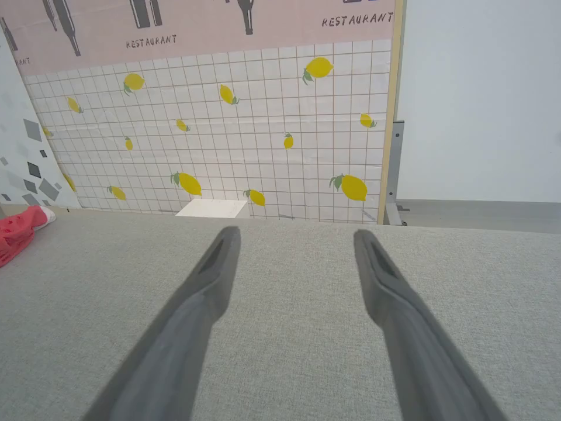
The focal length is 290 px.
Question: Please tell me the depth of the point at [379, 298] as seen from the camera. (Unit: centimeters) A rough figure will do. Format: JSON
Answer: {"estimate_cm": 8}

Question: The point at [446, 167] vs the point at [331, 399], which is nearer the lens? Format: JSON
Answer: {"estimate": "point at [331, 399]"}

Question: Measure the point at [317, 246] to the point at [331, 399], straight line. (Unit: centimeters) A rough figure will do. Format: JSON
Answer: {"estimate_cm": 20}

Question: For this image, determine the depth of the point at [56, 328]. (Unit: centimeters) A rough figure will do. Format: JSON
Answer: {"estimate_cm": 30}

Question: the depth at the point at [549, 78]? (Unit: centimeters) A rough figure will do. Format: JSON
Answer: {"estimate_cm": 81}

Question: What's the difference between how far the point at [317, 246] is and how far the point at [412, 275] is from the camera? (Unit: centimeters) A rough figure will do. Format: JSON
Answer: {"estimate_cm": 7}

Question: what is distance between the point at [549, 78] and the point at [412, 275]
(Unit: centimeters) A rough figure will do. Format: JSON
Answer: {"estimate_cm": 93}

Question: Give me the direct distance from the point at [446, 167] to the point at [56, 328]. (Unit: centimeters) A rough figure will do. Format: JSON
Answer: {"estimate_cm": 112}

